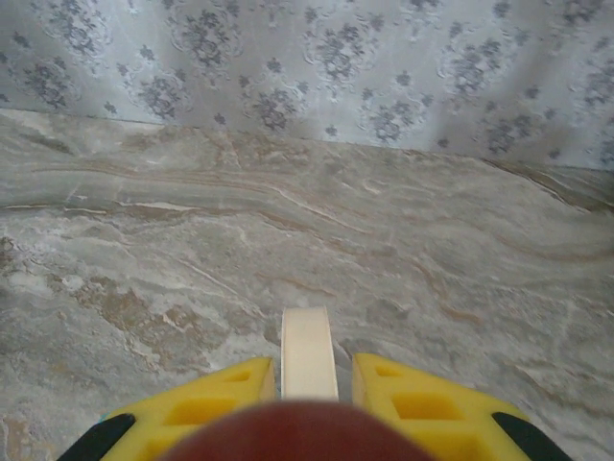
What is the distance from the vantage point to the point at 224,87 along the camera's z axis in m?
0.358

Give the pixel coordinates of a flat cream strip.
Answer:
(307, 348)

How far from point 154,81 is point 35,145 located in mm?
138

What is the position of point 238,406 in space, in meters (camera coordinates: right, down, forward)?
(-0.013, 0.032, 0.067)

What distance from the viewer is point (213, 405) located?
7.2 centimetres

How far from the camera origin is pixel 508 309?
29.3 centimetres

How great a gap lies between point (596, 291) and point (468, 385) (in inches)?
5.82

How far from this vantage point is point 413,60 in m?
0.322

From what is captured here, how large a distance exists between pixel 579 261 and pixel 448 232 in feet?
0.376

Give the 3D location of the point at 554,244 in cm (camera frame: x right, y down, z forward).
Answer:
(22.1, 1.2, 33.3)

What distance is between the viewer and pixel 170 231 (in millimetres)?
320

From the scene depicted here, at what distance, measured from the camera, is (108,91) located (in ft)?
1.224

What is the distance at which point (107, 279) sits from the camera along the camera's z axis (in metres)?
0.290

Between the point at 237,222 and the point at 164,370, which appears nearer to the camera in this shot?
the point at 164,370

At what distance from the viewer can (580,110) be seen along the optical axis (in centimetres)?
34.4

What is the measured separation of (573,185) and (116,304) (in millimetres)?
437

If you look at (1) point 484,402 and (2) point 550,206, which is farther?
(2) point 550,206
